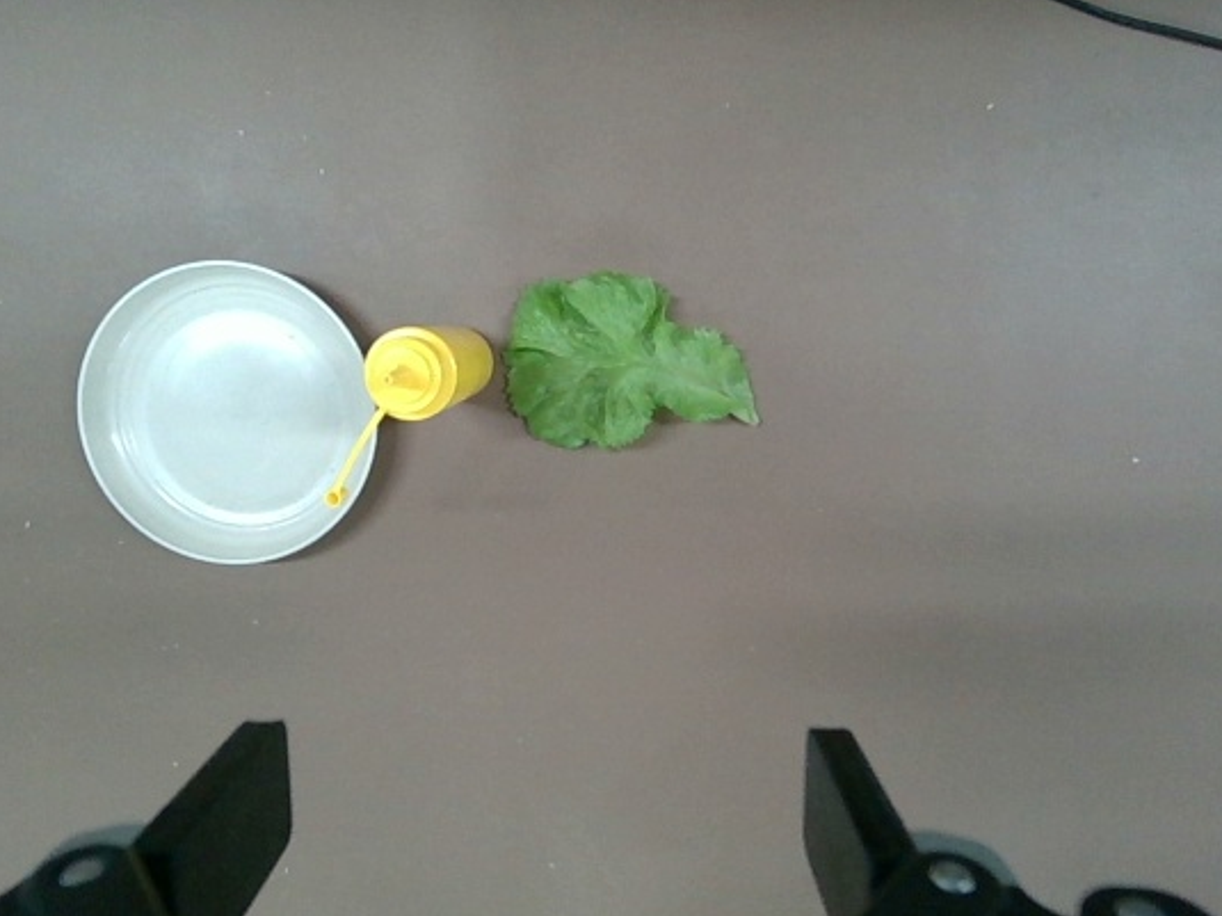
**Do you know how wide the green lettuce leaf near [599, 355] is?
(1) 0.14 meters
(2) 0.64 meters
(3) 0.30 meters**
1

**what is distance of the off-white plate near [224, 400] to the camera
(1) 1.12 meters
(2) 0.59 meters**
2

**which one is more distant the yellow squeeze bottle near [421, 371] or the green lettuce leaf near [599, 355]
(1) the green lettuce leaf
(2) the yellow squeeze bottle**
1

